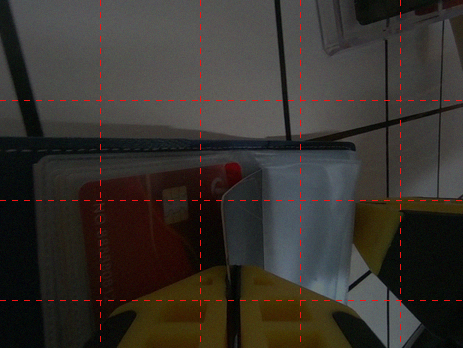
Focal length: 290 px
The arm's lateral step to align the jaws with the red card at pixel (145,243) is 26 mm left.
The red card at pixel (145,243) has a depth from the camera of 82 mm.
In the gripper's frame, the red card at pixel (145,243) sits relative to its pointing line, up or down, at 19 mm up.
